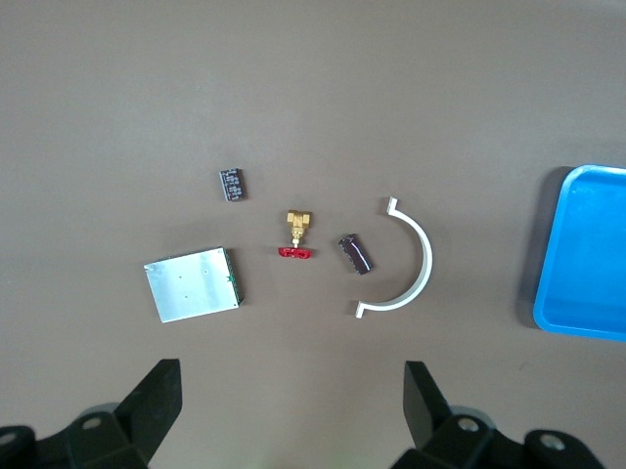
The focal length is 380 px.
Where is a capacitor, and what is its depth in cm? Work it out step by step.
Pixel: (354, 252)
Endpoints: (345, 235), (366, 273)
Size in pixels = sqrt((366 - 345)^2 + (273 - 235)^2) = 43 px
True size ≈ 6.7 cm
Depth = focal length * true size / size in pixels = 380 * 6.7 / 43 = 59.2 cm
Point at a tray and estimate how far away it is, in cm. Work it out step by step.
Pixel: (572, 254)
Endpoints: (579, 167), (579, 335)
Size in pixels = 335 - 167 = 168 px
True size ≈ 26.2 cm
Depth = focal length * true size / size in pixels = 380 * 26.2 / 168 = 59.3 cm
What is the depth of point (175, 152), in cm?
59.4
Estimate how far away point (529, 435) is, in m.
0.103
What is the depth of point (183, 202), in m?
0.607
